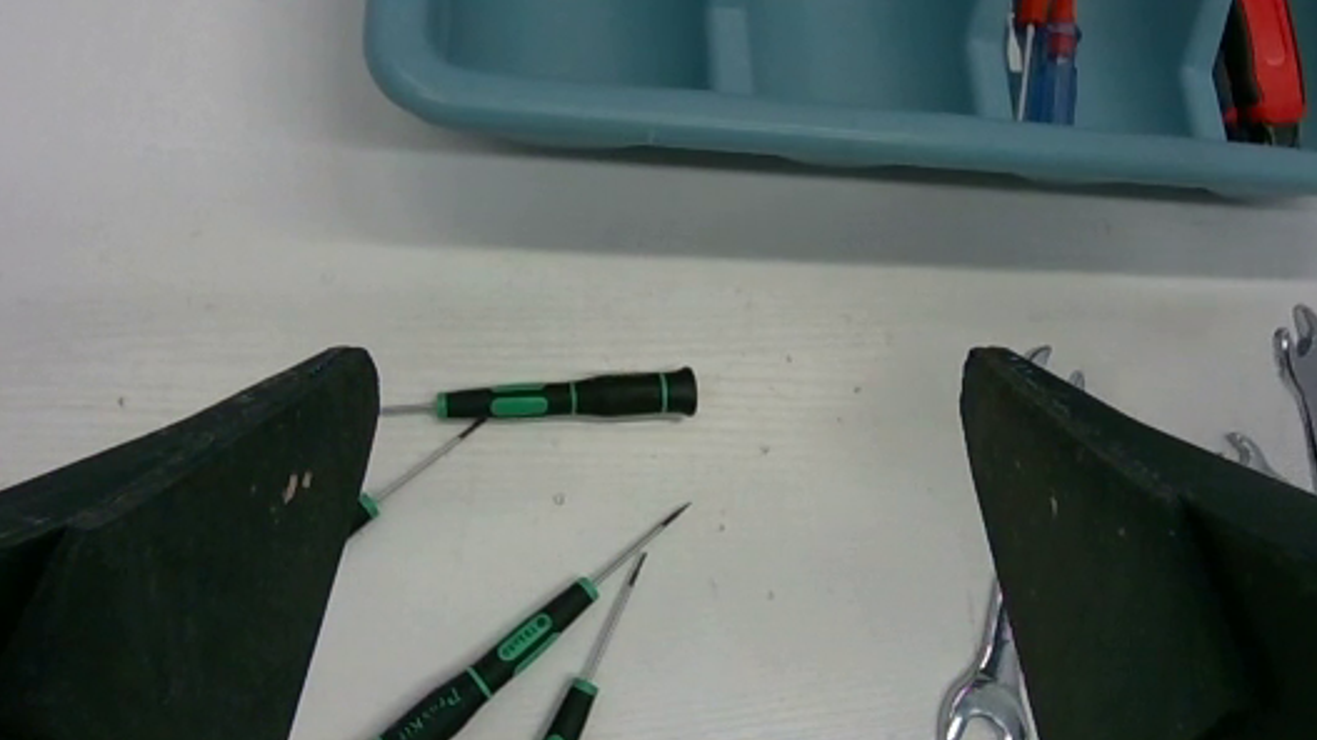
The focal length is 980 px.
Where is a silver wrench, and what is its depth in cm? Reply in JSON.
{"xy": [1300, 353], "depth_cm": 50.0}
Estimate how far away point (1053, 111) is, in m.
0.481
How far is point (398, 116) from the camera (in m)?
0.391
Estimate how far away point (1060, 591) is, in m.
0.110
